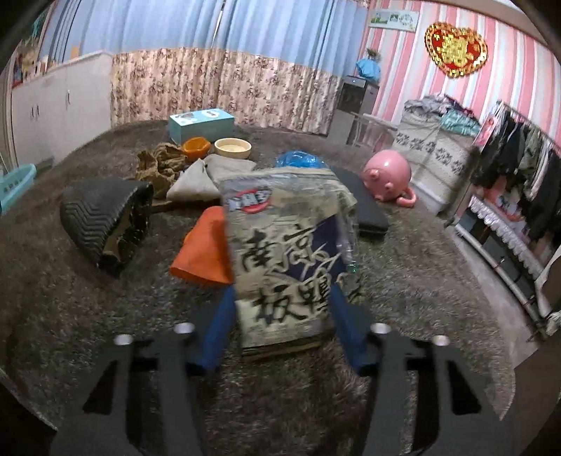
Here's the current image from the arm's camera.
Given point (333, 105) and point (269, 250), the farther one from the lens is point (333, 105).
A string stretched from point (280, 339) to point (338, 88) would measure 10.4 ft.
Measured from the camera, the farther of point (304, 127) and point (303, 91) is point (304, 127).
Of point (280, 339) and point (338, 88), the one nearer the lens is point (280, 339).
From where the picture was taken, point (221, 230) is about 0.5 ft away.
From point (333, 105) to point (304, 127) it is 1.8 ft.
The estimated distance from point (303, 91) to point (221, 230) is 9.3 ft.
